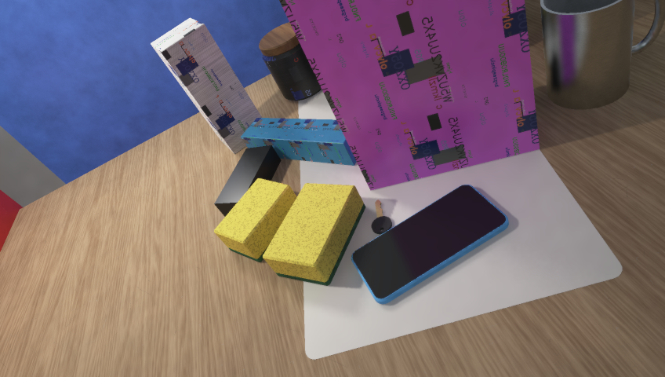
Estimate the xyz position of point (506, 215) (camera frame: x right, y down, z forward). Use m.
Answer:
(0.167, 0.026, 0.418)

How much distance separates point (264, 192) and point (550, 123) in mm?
339

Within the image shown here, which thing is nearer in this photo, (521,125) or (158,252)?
(521,125)

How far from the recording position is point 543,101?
0.515 m

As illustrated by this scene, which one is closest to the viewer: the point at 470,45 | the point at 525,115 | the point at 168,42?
the point at 470,45

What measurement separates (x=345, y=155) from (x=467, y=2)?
0.245 metres

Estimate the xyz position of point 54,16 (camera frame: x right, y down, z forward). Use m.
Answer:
(-0.571, -0.352, 0.896)

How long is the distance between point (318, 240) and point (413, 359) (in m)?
0.147

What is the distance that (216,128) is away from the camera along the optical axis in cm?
67.0

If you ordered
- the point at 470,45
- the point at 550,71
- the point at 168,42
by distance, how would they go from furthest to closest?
the point at 168,42, the point at 550,71, the point at 470,45

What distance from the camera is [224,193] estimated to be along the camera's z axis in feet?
1.918

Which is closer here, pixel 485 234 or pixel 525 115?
pixel 485 234

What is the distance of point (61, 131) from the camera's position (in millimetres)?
1033

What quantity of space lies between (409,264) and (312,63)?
0.212 metres

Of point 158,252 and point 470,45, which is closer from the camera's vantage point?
point 470,45

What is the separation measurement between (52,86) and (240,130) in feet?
1.867

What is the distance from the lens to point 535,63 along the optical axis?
22.45 inches

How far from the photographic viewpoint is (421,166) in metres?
0.493

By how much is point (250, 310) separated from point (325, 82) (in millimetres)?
252

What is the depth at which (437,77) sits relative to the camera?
413mm

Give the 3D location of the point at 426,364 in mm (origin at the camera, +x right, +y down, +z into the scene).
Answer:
(77, 144, 358)

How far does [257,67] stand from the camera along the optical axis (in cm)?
107.6

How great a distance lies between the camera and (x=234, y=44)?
1.028 m
